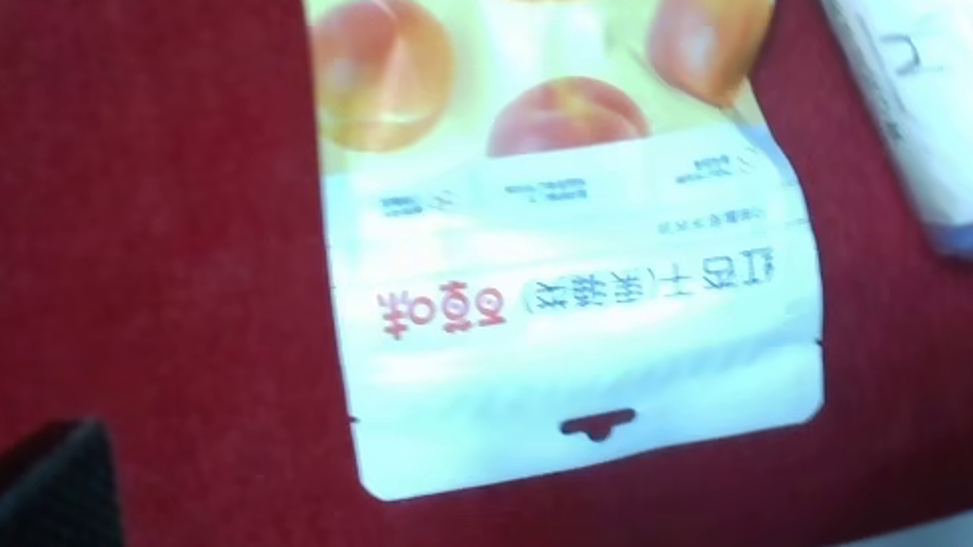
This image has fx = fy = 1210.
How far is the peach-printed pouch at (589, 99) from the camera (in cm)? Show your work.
Actual size ≈ 12.5 cm
Edge pixels: (318, 130), (748, 82)
Size in pixels = √((748 - 318)² + (130 - 82)²) = 433 px
Distance from the camera = focal length × actual size / size in pixels = 1210 × 12.5 / 433 = 34.9 cm
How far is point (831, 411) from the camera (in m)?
0.363
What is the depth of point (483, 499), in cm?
34.9
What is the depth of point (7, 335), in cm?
33.3
